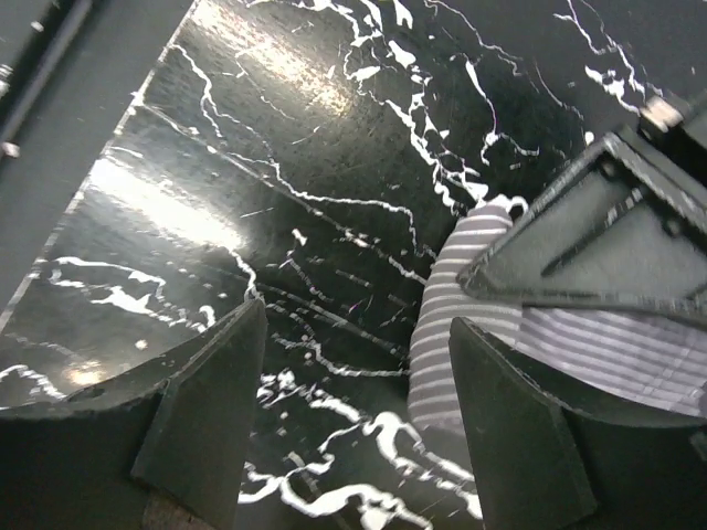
Going by depth from the camera, is the surface at (626,407) the nearer one relative to the striped cloth @ (436,352)? Answer: yes
What is the distance between the camera and the surface at (27,124)? I need it in cm. Round it. Reply in plain English. Answer: Roughly 18 cm.
From this vantage point, how far off is the surface at (65,512)? I need it in cm. Round it. Reply in plain English. Answer: The depth is 6 cm.
Depth order question: does the surface at (455,98) come after the surface at (587,262) going away from the camera? Answer: yes
If you measured straight from the surface at (455,98) to the striped cloth @ (436,352) with a ruler, what would you get? I need it in cm. Round it. Reply in plain English. Answer: About 12 cm apart.
Where along the depth axis is the surface at (559,77), counting from the camera? I need it in cm. Round it. Reply in plain English. Answer: Somewhere near 22 cm.
